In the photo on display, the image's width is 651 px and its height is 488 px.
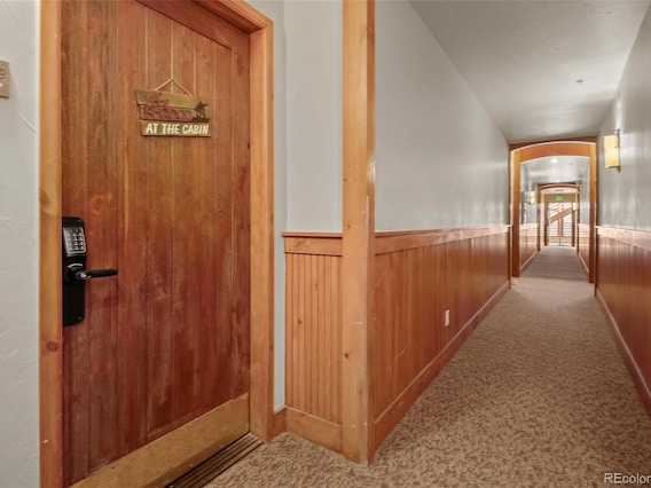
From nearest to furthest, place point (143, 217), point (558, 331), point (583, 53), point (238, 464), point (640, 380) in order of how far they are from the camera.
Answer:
1. point (143, 217)
2. point (238, 464)
3. point (640, 380)
4. point (583, 53)
5. point (558, 331)

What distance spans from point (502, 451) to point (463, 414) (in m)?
0.36

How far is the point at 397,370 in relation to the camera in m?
2.10

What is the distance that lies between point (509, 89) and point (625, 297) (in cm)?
226

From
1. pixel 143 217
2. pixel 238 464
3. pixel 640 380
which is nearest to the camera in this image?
pixel 143 217

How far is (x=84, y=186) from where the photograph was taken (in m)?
1.20

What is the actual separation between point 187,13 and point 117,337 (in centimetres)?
124

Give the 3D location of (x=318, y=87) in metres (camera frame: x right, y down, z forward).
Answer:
(-0.04, -0.71, 1.79)

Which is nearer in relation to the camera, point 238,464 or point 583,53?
point 238,464

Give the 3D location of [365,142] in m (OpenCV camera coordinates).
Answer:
(0.16, -0.43, 1.65)

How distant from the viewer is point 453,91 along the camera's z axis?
11.0 ft

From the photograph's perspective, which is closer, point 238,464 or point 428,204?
point 238,464

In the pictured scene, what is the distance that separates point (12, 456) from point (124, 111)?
1074 millimetres

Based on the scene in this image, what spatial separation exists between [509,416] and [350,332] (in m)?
1.10

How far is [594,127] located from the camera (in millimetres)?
5672

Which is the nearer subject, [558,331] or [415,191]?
[415,191]

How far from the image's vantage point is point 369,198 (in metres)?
1.69

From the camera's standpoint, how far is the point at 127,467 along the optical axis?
4.47 ft

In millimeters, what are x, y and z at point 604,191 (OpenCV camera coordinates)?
(3536, -661, 5099)

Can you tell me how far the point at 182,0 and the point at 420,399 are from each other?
2.32m

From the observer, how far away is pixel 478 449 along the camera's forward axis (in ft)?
5.91

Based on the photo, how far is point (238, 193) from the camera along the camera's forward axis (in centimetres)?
175

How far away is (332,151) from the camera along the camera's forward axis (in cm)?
175
